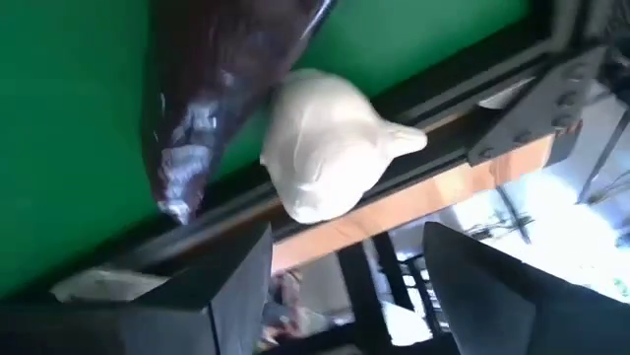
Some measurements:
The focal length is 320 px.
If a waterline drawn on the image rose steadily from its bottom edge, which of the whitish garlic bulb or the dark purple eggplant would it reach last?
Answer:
the dark purple eggplant
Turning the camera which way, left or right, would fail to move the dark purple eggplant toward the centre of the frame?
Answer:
right
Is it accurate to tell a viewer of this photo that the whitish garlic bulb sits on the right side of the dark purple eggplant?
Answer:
yes
